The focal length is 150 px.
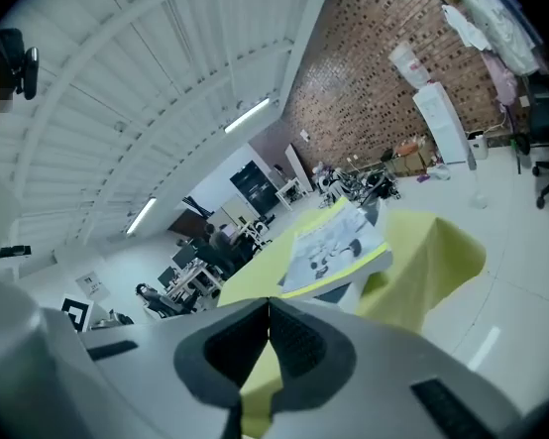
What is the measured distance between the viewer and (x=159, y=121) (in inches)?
67.79

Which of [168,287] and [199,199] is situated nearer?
[168,287]

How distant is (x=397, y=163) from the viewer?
1.566m

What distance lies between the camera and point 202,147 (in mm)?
3379

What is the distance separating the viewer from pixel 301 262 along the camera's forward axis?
0.307 meters

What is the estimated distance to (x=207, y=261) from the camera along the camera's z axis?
2.121 m

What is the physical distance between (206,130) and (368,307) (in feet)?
12.938

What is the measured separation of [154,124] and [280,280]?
2.827 metres

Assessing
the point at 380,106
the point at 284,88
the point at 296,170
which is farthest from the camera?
the point at 296,170

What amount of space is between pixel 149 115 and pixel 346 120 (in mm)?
3273

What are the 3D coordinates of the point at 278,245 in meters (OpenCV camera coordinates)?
(0.020, 0.116, 0.665)

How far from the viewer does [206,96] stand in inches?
83.16

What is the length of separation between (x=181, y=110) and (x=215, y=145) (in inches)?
75.99

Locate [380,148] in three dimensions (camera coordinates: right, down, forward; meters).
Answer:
(1.828, -1.249, 2.197)

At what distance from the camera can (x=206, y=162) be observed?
12.624ft

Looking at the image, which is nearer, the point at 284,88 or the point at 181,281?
the point at 181,281

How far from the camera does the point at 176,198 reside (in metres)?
3.979
